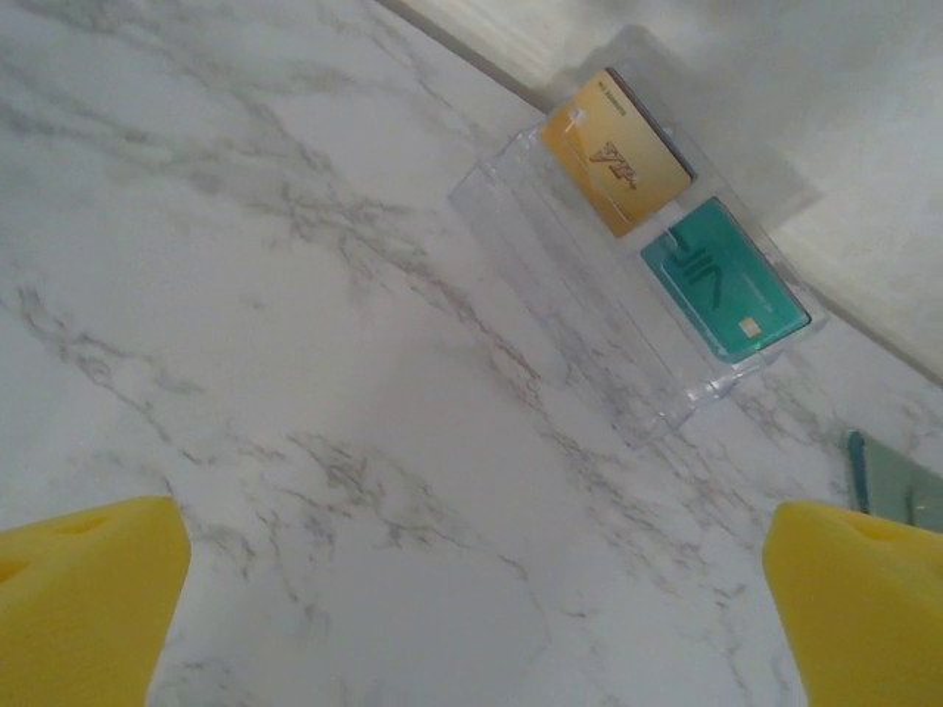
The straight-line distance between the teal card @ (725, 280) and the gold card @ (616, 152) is 9.9 centimetres.
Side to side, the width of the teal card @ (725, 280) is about 5.4 centimetres.
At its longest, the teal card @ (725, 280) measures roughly 8.9 centimetres.
